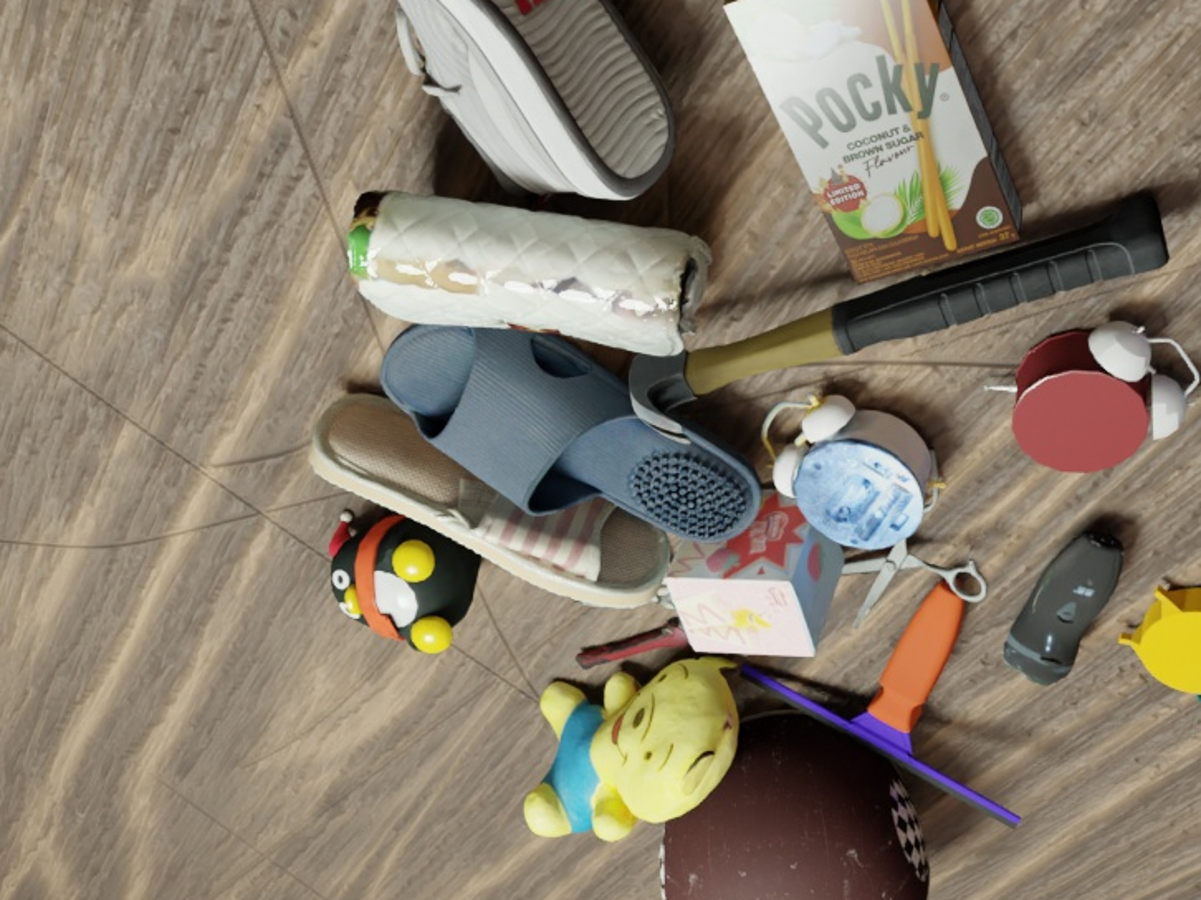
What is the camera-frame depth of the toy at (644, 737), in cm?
120.5
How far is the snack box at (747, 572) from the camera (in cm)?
107.1
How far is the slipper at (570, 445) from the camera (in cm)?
97.3
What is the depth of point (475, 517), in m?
1.024
